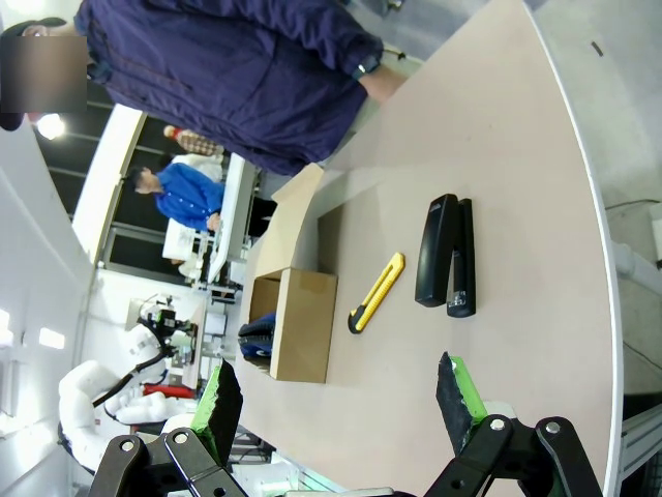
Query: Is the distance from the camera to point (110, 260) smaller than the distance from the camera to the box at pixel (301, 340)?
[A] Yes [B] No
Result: [B]
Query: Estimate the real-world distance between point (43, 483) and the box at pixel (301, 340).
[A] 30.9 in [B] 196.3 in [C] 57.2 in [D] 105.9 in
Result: [B]
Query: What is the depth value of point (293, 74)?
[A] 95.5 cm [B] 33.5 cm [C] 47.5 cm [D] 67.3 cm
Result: [D]
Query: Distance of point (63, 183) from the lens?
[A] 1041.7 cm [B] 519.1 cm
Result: [B]
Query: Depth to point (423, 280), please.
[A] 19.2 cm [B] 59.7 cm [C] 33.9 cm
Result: [C]
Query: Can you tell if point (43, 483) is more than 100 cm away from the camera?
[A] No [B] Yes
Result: [B]
